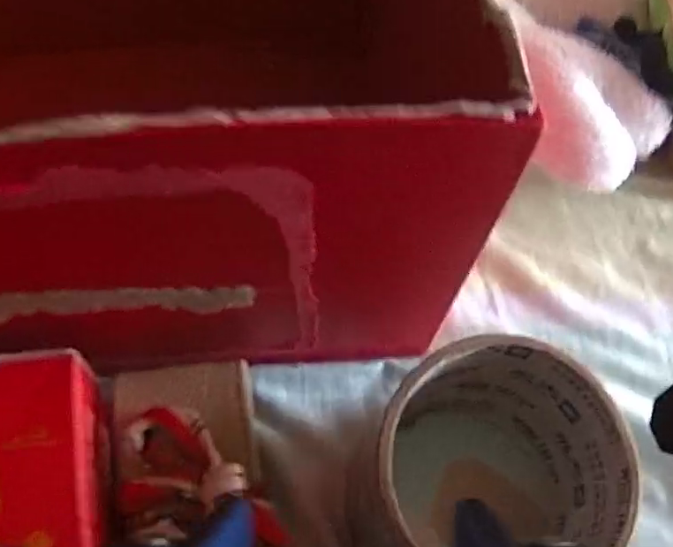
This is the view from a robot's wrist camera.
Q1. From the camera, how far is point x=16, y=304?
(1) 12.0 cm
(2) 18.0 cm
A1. (2)

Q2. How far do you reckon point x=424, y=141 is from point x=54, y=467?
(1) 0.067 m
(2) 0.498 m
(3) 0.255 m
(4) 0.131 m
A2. (4)

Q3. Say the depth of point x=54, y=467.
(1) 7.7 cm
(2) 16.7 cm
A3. (2)

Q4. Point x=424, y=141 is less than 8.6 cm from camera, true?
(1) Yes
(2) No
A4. (2)

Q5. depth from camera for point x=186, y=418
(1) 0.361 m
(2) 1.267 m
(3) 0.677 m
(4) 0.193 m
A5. (4)

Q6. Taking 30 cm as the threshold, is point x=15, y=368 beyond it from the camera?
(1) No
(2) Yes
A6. (1)

